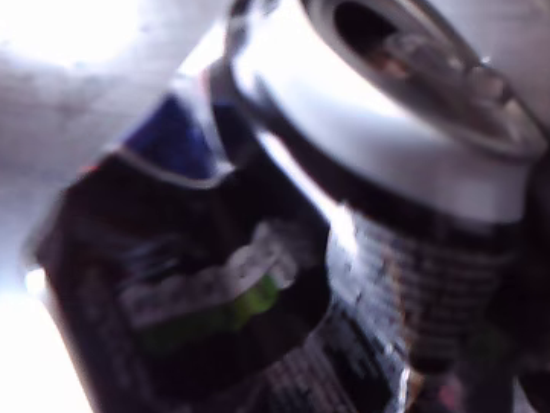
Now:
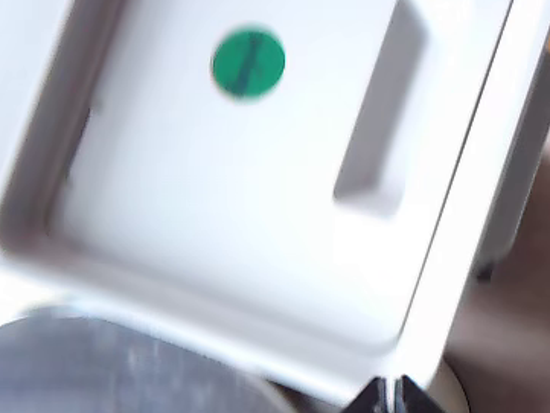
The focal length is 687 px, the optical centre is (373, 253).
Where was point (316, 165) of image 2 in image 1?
out of view
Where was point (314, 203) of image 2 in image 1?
out of view
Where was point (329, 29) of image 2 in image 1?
out of view
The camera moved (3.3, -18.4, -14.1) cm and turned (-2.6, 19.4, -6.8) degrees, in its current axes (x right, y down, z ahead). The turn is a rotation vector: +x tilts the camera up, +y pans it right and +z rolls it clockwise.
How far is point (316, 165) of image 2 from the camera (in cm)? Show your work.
Same point in image 1: out of view, so can't triangulate
Estimated depth ≈ 29.4 cm
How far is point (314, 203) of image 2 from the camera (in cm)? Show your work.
Same point in image 1: out of view, so can't triangulate
Estimated depth ≈ 29.2 cm
